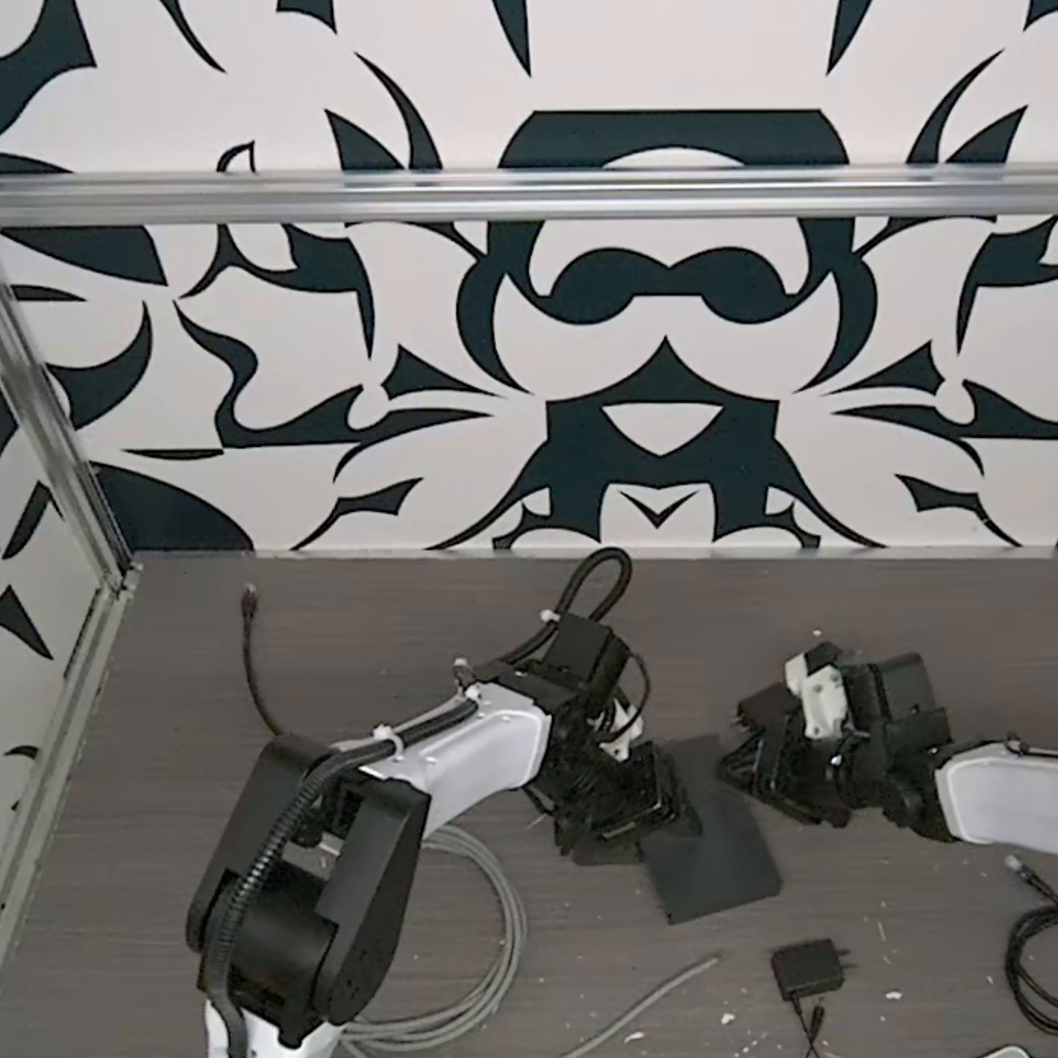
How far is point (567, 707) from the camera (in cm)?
77.2
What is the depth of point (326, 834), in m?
0.621
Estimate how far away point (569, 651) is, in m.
0.856
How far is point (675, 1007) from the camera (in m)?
0.916
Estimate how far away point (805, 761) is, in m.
0.927
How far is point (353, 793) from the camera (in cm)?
60.5
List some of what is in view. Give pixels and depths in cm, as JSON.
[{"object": "grey coiled ethernet cable", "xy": [476, 1051], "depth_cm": 89.9}, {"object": "black power adapter", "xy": [805, 970], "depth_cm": 92.3}]
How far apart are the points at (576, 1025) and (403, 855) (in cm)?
38.0
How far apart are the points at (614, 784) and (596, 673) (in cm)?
9.0
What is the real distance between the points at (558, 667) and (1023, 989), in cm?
45.9
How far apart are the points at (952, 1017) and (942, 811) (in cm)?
23.4
